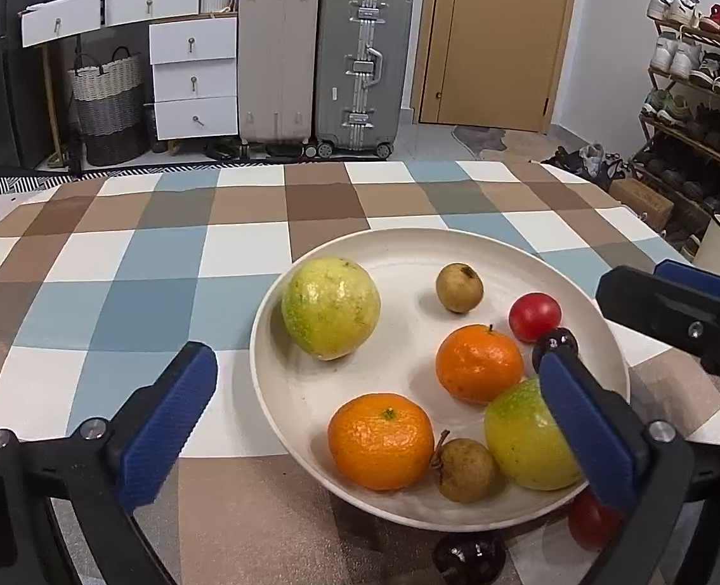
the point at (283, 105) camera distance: 1931 mm
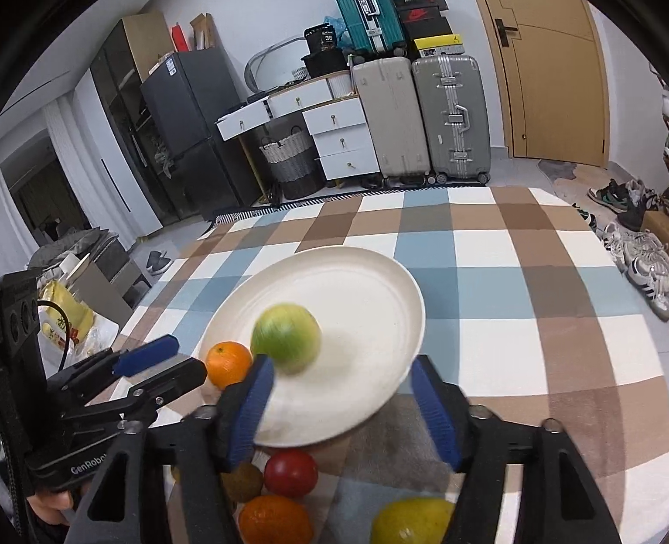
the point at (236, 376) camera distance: 220 mm
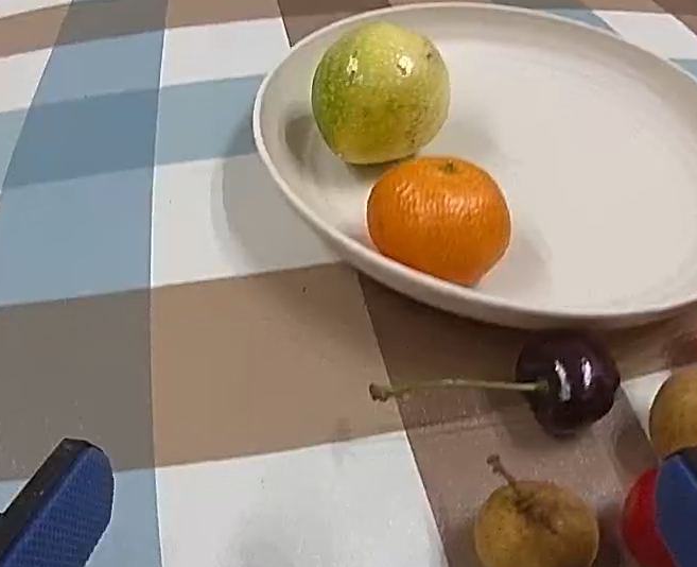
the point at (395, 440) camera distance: 216 mm
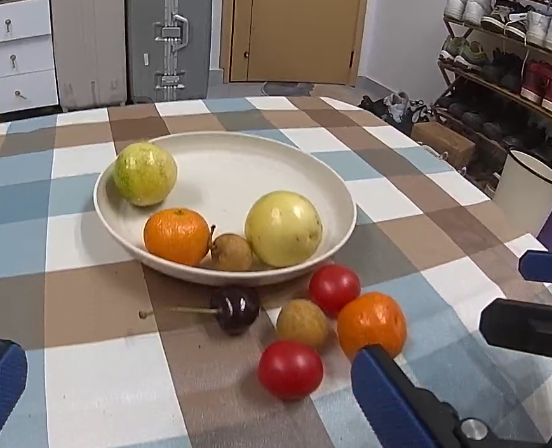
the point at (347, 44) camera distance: 3355 mm
